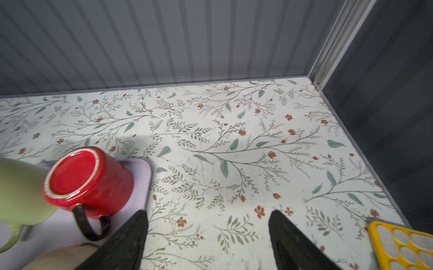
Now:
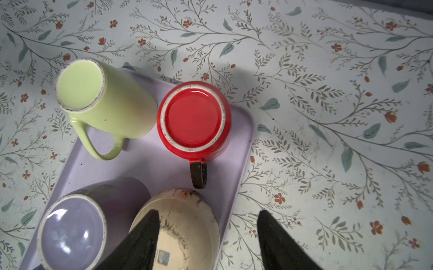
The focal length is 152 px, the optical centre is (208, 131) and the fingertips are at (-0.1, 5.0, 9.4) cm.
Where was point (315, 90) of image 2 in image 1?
[193, 132]
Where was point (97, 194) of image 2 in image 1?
out of view
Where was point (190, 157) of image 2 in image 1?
[69, 202]
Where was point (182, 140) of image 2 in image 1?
[63, 191]
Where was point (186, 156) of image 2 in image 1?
[65, 203]
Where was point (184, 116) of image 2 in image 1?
[67, 174]
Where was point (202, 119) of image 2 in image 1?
[82, 171]
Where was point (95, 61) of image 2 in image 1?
out of view
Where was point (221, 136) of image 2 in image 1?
[95, 176]
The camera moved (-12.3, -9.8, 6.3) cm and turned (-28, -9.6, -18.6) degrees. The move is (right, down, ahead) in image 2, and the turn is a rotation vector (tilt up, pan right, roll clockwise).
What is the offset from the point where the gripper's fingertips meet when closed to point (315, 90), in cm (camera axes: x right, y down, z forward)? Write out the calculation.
Match in image 1: (193, 132)
Lens distortion: small
With the camera's turn undone = (193, 132) rotated by (28, 9.6, 18.6) degrees = (232, 52)
Parallax in x = 232 - 315 = -83 px
Pixels from centre = 232 - 208 = 24 px
Depth = (focal length · move right - pixels from centre · move ahead) / parallax = (152 · (-12.3) - 24 · 6.3) / (-83) = (-1869.6 - 151.2) / (-83) = -2020.8 / (-83) = 24.3 cm
Right of the camera ≈ 17.2 cm
Down from the camera ≈ -6.2 cm
Offset = (right, down, depth) - fingertips = (17.2, -6.2, 24.3) - (-0.1, 5.0, 9.4) = (17.3, -11.2, 14.9) cm
Would the fingertips close on that exact spot? no
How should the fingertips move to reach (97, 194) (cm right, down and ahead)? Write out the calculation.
Match in image 1: out of view, so can't triangulate
Estimated depth ≈ 16.6 cm
Right of the camera ≈ -12.2 cm
Down from the camera ≈ 6.4 cm
Offset = (right, down, depth) - fingertips = (-12.2, 6.4, 16.6) - (-0.1, 5.0, 9.4) = (-12.1, 1.4, 7.2) cm
Would the fingertips close on that exact spot? no
